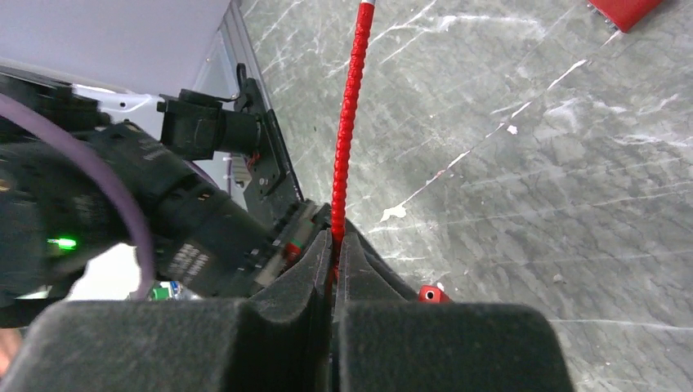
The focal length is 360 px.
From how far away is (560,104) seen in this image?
246mm

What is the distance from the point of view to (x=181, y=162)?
0.676 ft

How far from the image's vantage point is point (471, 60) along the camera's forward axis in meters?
0.297

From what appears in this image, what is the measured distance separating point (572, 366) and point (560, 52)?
21.4cm

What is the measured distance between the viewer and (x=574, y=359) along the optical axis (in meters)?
0.232

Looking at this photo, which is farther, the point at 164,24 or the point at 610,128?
the point at 164,24

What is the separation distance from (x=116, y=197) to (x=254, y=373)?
151 mm

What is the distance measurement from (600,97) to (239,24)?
0.591m

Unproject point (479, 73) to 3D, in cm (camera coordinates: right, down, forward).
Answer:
(10.4, -9.9, 29.2)

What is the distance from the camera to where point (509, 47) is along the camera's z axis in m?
0.273

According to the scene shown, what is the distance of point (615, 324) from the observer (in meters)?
0.217

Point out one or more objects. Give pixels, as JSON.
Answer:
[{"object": "red cable", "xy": [350, 122]}]

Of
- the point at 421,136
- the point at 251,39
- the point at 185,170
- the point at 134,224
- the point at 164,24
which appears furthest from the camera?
the point at 164,24

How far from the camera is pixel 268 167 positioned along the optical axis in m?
0.516

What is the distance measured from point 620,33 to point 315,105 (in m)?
0.320

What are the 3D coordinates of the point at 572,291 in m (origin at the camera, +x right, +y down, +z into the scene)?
(0.147, 0.065, 0.235)

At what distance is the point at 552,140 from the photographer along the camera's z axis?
0.816 ft

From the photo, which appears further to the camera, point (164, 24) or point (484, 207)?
point (164, 24)
